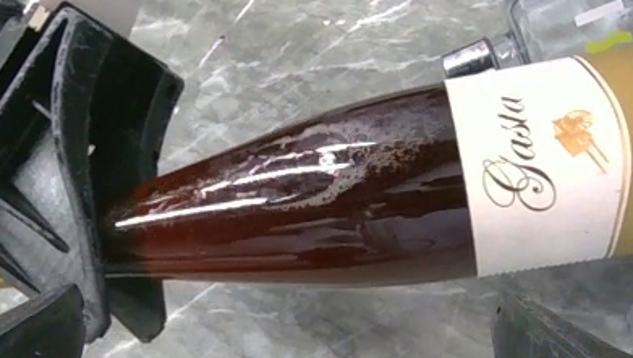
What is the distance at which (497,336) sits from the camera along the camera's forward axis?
14.4cm

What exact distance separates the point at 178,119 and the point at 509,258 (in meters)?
0.307

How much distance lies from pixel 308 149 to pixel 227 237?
4.4 cm

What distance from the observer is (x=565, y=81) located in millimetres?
236

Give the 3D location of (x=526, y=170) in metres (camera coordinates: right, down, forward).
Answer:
(0.068, -0.002, 0.228)

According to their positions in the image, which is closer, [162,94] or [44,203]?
[44,203]

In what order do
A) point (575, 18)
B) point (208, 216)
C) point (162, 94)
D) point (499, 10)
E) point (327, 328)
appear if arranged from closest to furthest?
point (208, 216), point (575, 18), point (162, 94), point (327, 328), point (499, 10)

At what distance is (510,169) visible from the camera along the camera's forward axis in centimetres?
22.9

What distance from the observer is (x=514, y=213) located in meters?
0.230

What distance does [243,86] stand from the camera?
480 mm

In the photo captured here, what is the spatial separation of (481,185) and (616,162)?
0.140 feet

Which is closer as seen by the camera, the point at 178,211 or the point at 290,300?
the point at 178,211

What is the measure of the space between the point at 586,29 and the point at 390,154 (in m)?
0.108

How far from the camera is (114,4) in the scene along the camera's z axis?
311 millimetres

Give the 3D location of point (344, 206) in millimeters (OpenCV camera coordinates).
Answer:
(9, 10, 243)

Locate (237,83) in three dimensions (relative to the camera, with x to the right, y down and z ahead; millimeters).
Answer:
(-54, -65, 484)

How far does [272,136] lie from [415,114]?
56mm

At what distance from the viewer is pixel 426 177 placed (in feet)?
0.773

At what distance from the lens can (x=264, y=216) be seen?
0.831 ft

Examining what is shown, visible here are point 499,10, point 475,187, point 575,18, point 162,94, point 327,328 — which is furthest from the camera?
point 499,10

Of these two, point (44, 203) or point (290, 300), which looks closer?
point (44, 203)

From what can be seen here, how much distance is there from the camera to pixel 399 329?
36.2cm

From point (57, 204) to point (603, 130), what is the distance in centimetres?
20.0
